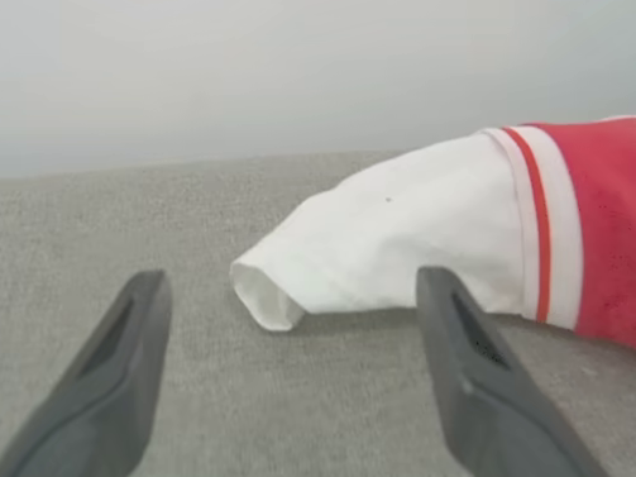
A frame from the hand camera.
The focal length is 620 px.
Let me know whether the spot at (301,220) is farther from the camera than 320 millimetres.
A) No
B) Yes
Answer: A)
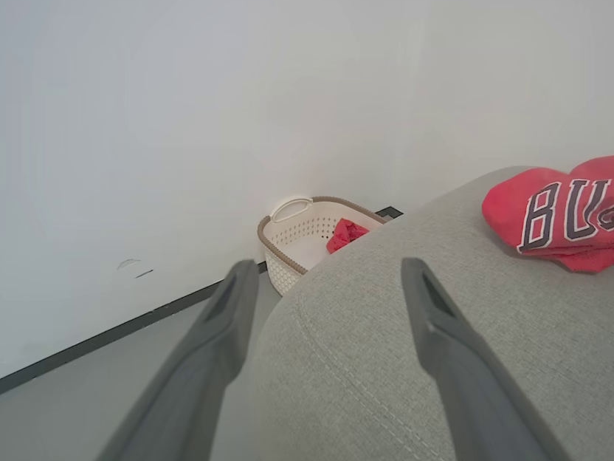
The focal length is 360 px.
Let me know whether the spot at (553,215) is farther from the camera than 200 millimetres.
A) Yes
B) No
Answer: A)
